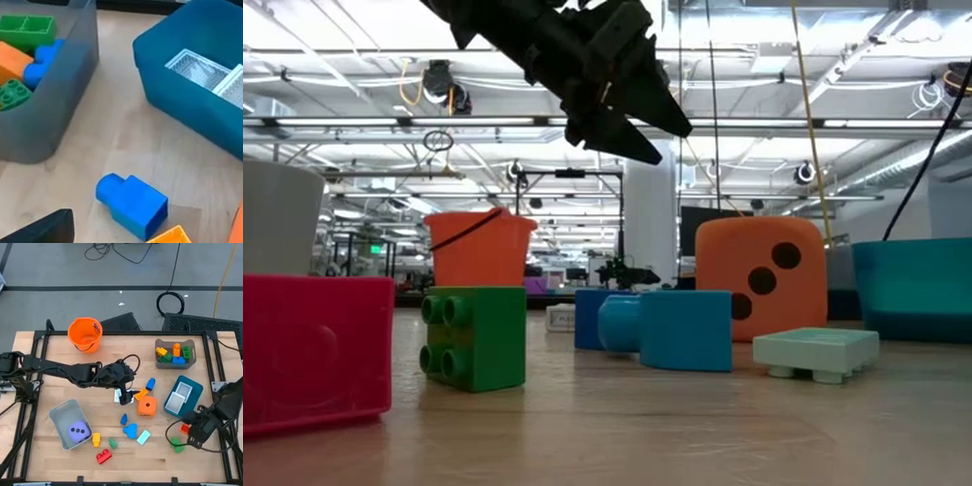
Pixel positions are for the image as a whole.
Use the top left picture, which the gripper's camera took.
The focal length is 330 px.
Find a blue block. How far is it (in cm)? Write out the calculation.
Position in the image: (130, 202)
Opposite edges: (100, 179), (160, 223)
Span in the image = √((160 − 100)² + (223 − 179)²) = 74 px
Real span ≈ 6.2 cm
Depth = focal length × real span / span in the image = 330 × 6.2 / 74 = 27.6 cm
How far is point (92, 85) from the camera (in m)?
0.377
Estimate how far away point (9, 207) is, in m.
0.291
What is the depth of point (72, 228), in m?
0.108
